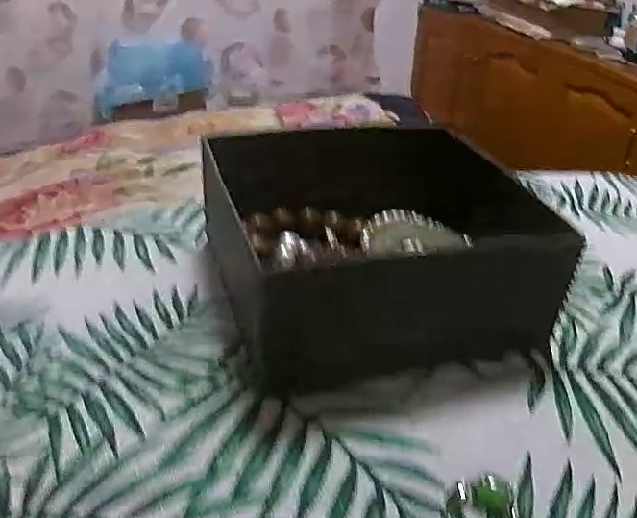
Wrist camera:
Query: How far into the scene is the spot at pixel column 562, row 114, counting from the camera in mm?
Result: 1587 mm, roughly.
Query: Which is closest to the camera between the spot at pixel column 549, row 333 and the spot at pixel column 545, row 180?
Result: the spot at pixel column 549, row 333
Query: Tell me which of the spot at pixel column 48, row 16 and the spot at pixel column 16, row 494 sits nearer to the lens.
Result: The spot at pixel column 16, row 494 is the nearer one.
